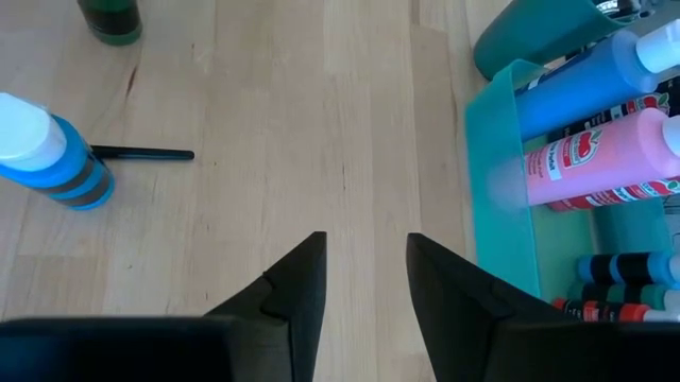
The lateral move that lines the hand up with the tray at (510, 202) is 133 mm to the right.
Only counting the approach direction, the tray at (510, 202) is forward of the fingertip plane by 169 mm.
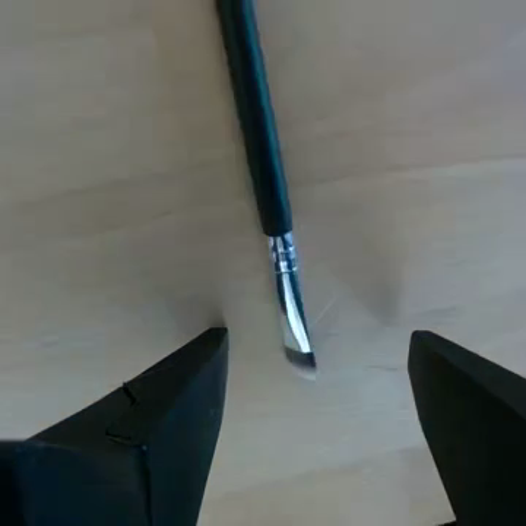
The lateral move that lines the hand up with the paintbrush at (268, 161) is 11 mm to the left.
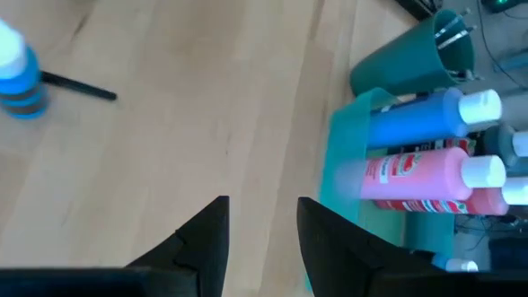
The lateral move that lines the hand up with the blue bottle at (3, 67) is 132 mm to the left.
